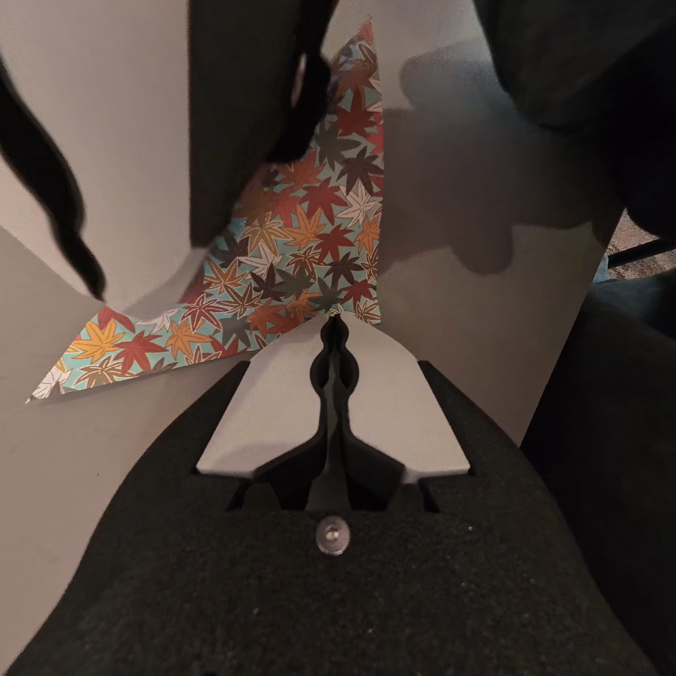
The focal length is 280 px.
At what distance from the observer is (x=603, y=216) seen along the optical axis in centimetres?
20.6

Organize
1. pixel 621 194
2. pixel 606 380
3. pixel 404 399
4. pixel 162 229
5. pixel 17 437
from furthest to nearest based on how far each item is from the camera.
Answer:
pixel 621 194 > pixel 606 380 > pixel 17 437 > pixel 404 399 > pixel 162 229

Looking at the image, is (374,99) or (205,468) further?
(374,99)

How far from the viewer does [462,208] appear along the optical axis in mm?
175

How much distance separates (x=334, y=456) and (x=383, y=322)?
7.4cm

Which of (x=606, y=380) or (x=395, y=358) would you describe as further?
(x=606, y=380)

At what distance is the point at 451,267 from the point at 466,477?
0.442 feet

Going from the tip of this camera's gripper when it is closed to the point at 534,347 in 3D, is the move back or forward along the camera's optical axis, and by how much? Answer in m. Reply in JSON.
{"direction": "forward", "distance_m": 0.037}

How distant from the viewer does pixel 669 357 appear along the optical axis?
15.2 cm

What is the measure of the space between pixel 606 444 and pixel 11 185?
9.68 inches

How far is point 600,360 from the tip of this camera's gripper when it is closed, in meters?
0.165

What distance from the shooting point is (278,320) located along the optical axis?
138 millimetres

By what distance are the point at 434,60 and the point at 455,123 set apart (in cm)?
4.1

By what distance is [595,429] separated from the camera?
0.513ft

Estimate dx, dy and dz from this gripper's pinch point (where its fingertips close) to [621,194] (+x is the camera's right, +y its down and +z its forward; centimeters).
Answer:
(21.1, -9.6, 6.7)

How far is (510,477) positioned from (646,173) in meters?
0.247

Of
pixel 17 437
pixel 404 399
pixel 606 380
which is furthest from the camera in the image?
pixel 606 380

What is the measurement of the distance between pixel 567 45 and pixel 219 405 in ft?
0.616

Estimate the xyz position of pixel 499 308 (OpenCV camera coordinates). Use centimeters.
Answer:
(10.0, -1.8, 17.5)

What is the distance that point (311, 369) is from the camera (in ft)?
0.299

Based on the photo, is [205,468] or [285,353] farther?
[285,353]

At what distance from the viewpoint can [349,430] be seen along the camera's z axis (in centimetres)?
7.2

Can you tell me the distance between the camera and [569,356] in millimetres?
186

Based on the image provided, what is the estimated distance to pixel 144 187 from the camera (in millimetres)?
53

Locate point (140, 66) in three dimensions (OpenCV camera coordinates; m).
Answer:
(-0.027, -0.038, 0.039)

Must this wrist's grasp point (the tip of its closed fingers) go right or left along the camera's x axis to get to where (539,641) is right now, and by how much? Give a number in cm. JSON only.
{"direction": "right", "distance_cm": 2.8}

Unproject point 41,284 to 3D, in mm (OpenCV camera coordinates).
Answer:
(-121, -22, 116)
